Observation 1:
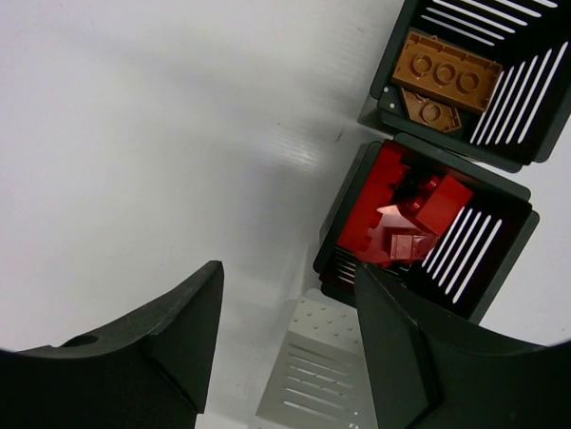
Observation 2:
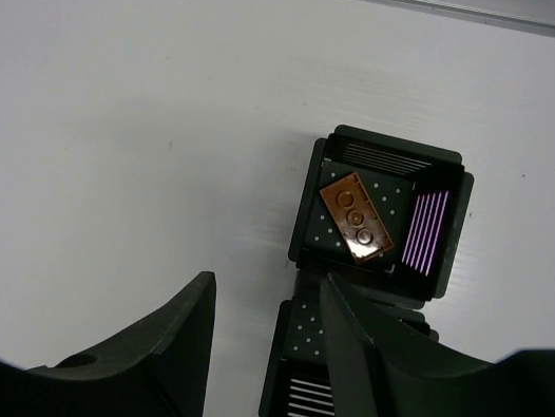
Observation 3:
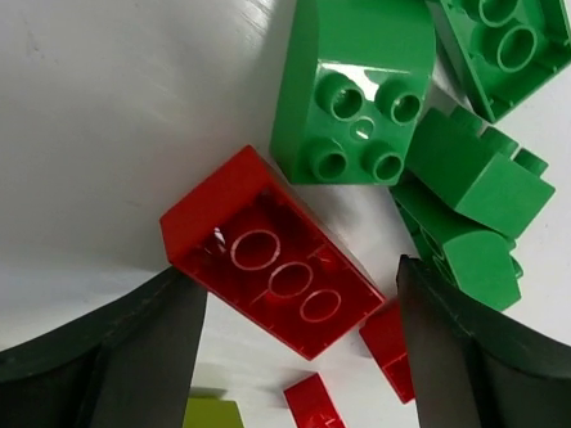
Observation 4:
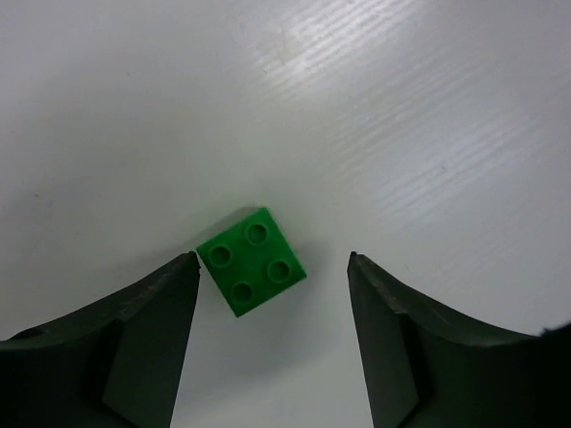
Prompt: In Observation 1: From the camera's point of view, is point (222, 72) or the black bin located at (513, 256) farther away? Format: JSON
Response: {"value": "point (222, 72)"}

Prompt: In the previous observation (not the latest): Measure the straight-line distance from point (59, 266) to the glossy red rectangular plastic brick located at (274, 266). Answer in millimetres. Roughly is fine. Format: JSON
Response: {"value_mm": 58}

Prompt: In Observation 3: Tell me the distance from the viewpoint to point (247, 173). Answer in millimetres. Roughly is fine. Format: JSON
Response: {"value_mm": 128}

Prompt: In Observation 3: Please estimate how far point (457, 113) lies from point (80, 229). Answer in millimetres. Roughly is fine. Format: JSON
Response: {"value_mm": 109}

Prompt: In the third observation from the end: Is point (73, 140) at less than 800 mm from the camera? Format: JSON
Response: {"value": true}

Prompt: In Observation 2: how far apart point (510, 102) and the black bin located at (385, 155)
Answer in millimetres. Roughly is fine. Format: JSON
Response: {"value_mm": 143}

